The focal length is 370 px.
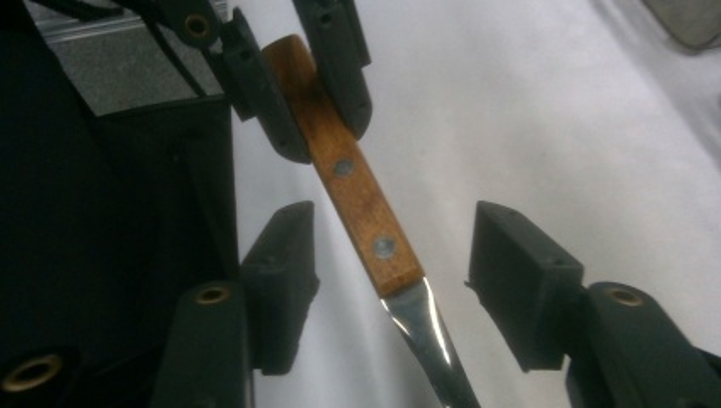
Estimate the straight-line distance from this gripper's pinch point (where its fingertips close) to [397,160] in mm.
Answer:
65

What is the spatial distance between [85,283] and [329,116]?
132 millimetres

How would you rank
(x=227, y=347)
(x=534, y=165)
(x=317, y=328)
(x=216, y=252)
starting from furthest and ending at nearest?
1. (x=216, y=252)
2. (x=534, y=165)
3. (x=317, y=328)
4. (x=227, y=347)

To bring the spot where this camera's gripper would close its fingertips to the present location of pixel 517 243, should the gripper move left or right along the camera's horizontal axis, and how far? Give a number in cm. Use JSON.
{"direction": "right", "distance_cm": 2.3}

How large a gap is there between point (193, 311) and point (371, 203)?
0.166 ft

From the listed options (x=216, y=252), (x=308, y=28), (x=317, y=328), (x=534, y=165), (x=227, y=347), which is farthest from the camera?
(x=216, y=252)

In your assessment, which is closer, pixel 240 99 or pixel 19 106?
pixel 240 99

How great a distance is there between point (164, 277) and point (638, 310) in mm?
181

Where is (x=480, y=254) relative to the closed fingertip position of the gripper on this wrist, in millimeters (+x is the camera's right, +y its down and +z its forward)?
(21, 6, -21)

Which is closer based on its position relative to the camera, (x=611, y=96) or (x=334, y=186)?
(x=334, y=186)

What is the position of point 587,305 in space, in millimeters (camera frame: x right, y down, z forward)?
(39, 17, 63)

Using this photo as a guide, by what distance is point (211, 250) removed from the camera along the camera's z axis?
0.194m

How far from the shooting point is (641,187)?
0.163 metres

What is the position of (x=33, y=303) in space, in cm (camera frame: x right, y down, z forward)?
(-13.2, 4.0, 14.8)

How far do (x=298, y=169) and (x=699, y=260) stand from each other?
17.3cm

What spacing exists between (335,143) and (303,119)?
0.047 feet

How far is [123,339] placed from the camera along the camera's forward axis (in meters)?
0.156

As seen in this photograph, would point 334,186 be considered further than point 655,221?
No

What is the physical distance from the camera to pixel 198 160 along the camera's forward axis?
22.9 cm

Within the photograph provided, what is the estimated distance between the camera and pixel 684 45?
0.630 feet

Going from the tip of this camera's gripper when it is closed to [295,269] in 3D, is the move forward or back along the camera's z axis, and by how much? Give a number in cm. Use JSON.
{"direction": "back", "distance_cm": 3.5}

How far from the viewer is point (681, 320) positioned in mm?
141

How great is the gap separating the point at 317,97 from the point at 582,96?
143mm

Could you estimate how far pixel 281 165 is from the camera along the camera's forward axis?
0.171 metres

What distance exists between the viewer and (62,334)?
14.8 cm

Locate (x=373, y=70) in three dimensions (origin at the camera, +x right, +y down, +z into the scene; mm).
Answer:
(7, -70, 193)

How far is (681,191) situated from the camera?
16.2 cm
